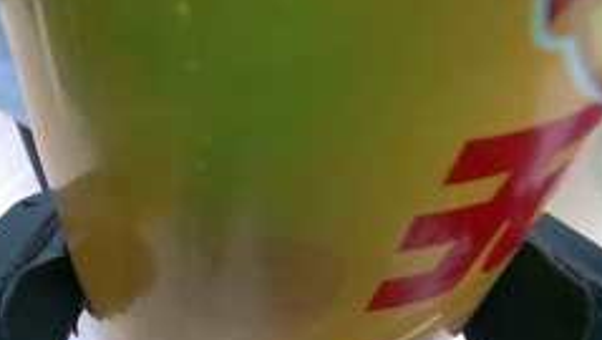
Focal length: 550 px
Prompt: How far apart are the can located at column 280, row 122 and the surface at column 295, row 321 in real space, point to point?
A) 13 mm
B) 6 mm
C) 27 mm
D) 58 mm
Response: C)

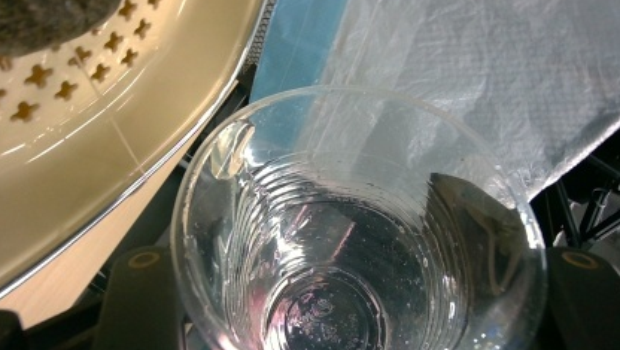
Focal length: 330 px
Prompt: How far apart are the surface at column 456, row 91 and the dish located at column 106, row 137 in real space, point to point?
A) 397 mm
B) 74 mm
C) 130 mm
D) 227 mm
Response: C)

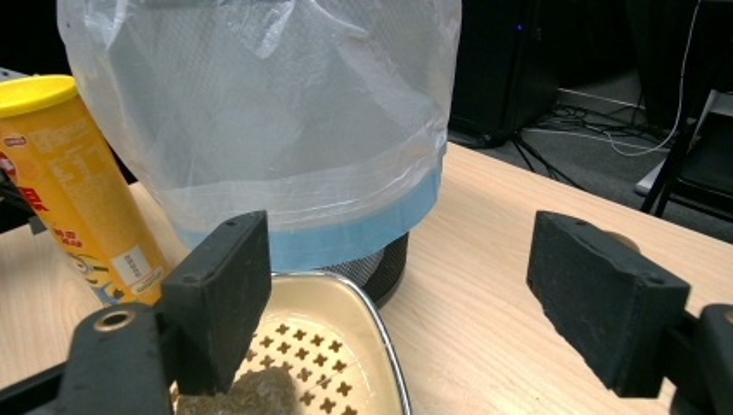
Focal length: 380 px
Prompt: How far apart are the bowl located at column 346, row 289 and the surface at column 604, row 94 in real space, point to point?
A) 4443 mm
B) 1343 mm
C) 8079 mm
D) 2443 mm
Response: D)

